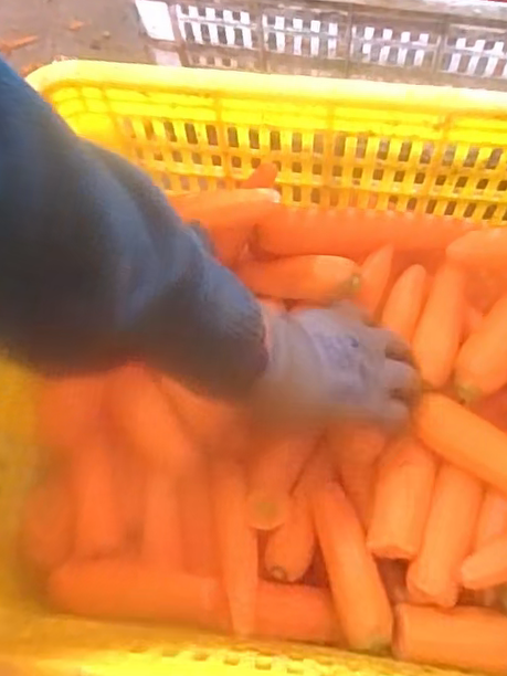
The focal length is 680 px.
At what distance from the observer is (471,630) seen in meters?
0.52

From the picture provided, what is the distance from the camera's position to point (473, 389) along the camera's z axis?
0.52 metres

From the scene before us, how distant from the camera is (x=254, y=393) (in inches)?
17.29

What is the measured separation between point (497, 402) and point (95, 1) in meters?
0.72

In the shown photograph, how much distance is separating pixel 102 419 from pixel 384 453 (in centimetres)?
22.3

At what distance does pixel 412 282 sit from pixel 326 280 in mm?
80

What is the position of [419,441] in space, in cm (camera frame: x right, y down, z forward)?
(12.4, 7.0, 53.1)

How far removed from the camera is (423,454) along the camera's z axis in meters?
0.53

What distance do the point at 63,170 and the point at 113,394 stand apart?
1.025 ft

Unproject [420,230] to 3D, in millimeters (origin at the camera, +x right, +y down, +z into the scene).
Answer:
(141, -93, 560)

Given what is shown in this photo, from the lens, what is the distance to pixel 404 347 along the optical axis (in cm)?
51.0

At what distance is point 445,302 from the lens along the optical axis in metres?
0.54

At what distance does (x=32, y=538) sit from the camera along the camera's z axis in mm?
568

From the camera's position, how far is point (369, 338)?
0.49 meters

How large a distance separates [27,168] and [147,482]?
0.35 m

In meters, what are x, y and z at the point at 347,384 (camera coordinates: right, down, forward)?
(0.064, 0.027, 0.476)

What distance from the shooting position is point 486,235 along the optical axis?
510 mm

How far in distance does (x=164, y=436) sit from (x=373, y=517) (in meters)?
0.17
